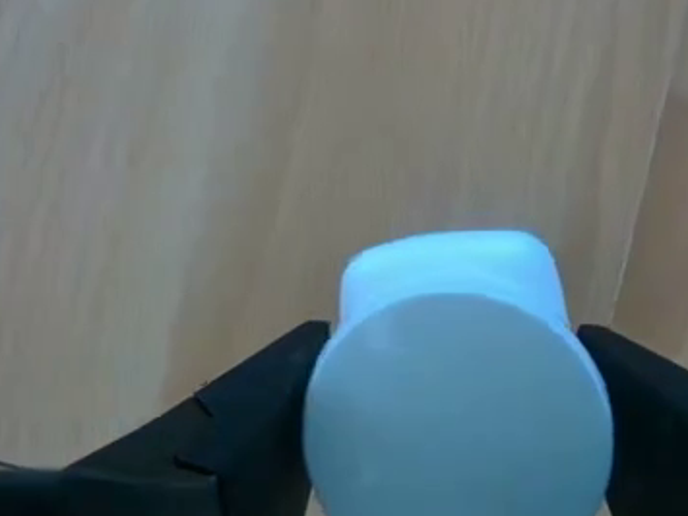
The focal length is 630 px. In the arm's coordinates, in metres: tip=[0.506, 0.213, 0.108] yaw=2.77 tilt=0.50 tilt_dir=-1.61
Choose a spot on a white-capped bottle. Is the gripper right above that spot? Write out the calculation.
White-capped bottle: at (456, 398)
Going straight down, the gripper lands at: (455, 353)
Offset right in the picture ≈ 0.003 m
Offset up in the picture ≈ -0.004 m
Picture right, in the arm's axes = (cos(yaw), sin(yaw)) = (cos(2.77), sin(2.77)) = (-0.932, 0.363)
Picture up, in the arm's axes = (-sin(yaw), cos(yaw)) = (-0.363, -0.932)
Move = offset right * picture right + offset up * picture up = 0.003 * (-0.932, 0.363) + (-0.004) * (-0.363, -0.932) = (-0.001, 0.005) m
New position = tip + move = (0.506, 0.213) + (-0.001, 0.005) = (0.505, 0.218) m
Distance to move = sqrt((-0.001)^2 + 0.005^2) = 0.005 m
Lined up (within 0.02 m)? 0.005 < 0.02, so yes
